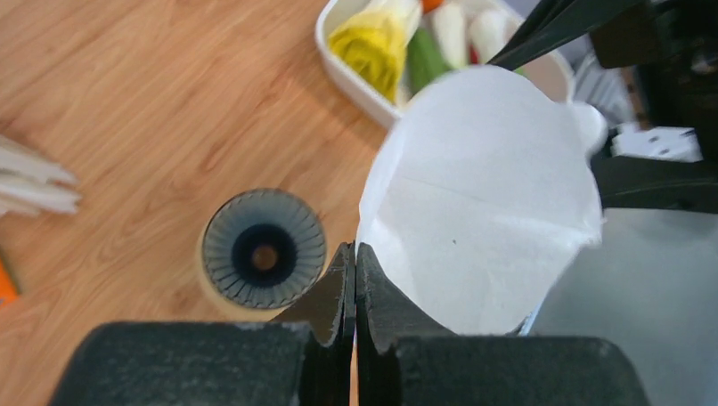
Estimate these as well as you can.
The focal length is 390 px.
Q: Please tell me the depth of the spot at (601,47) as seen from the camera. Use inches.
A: 9.1
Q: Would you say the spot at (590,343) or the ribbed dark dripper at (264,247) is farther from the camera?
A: ribbed dark dripper at (264,247)
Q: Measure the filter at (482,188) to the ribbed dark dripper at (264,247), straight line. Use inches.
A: 10.1
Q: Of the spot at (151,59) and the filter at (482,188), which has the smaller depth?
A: filter at (482,188)
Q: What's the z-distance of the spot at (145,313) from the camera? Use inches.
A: 17.4
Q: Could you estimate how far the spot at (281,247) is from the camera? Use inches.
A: 14.4
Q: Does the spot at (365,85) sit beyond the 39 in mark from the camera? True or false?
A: False.
